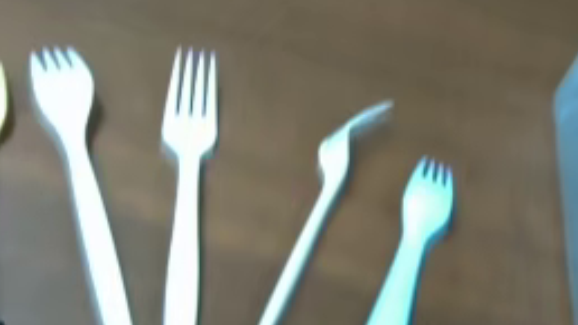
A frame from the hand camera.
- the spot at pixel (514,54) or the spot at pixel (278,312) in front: the spot at pixel (278,312)
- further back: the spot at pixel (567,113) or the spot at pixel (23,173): the spot at pixel (567,113)
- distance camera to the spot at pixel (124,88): 0.392 m
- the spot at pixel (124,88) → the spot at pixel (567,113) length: 0.263 m
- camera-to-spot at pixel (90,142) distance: 0.368 m
